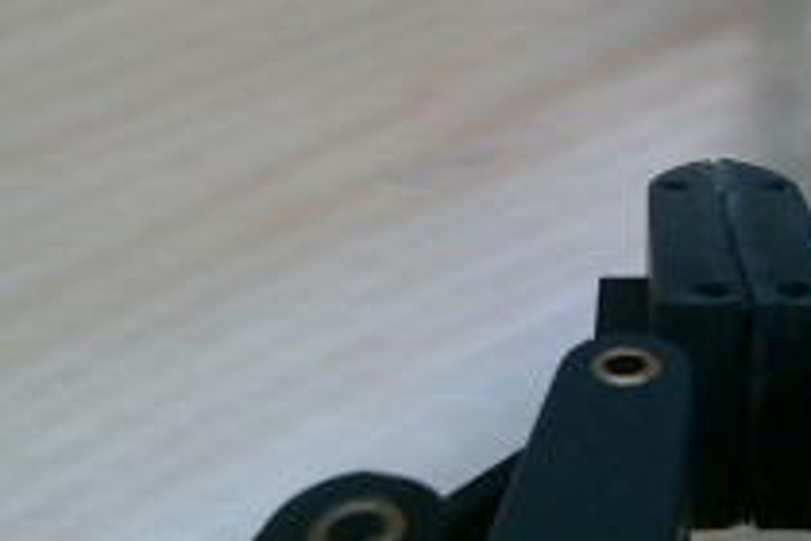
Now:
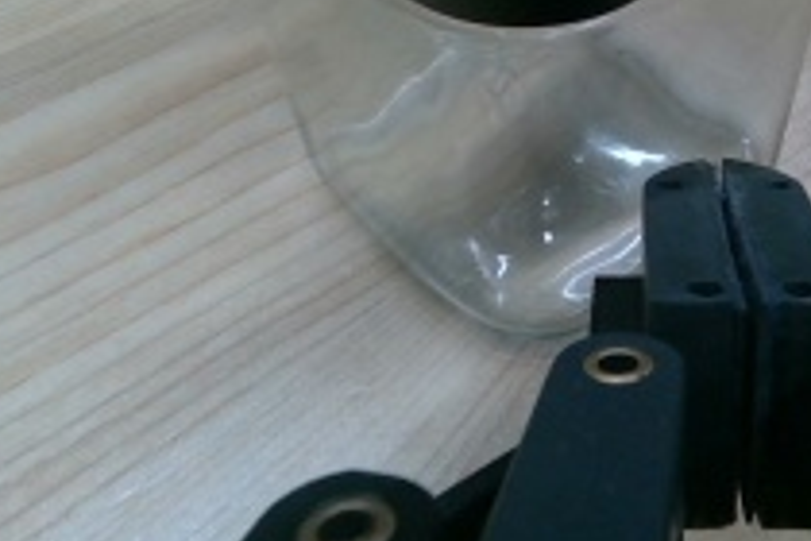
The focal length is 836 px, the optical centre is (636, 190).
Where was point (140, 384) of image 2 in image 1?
hidden
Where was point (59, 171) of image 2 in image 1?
[619, 74]
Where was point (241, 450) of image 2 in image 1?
out of view
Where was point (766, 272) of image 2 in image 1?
on the gripper
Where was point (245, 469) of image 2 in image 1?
out of view
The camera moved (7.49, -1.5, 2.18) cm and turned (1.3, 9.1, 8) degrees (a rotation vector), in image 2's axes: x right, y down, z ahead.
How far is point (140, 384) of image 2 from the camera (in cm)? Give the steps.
Same point in image 1: hidden, so can't triangulate
Depth ≈ 13.2 cm
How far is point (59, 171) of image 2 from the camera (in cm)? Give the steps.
Same point in image 1: (619, 74)
Lens distortion: small
Without the rotation = (619, 74) rotated by (-1.3, -9.1, -8) degrees = (470, 104)
Disparity in x = 470 - 59 = 411 px
Pixels from centre = 470 - 636 = -166 px
Depth = (focal length * move right - pixels from centre * move ahead) / disparity = (836 * 7.49 - (-166) * 2.18) / 411 = (6261.64 - (-361.88)) / 411 = 6623.52 / 411 = 16.1 cm
